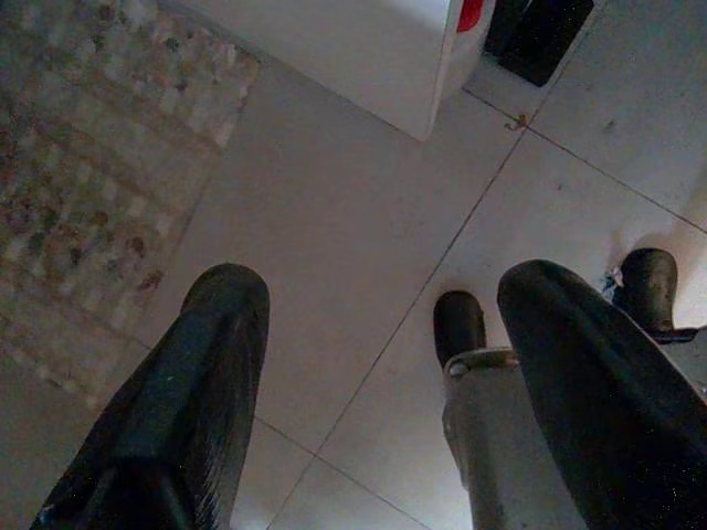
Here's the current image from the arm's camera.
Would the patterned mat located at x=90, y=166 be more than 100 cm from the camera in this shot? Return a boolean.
False

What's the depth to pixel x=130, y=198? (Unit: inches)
26.5 in.

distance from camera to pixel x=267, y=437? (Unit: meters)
0.687 m.

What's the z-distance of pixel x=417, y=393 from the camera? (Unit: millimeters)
649 mm.

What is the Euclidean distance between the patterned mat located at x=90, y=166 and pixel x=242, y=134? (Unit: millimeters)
246 mm.

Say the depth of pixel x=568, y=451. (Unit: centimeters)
7.6 cm.

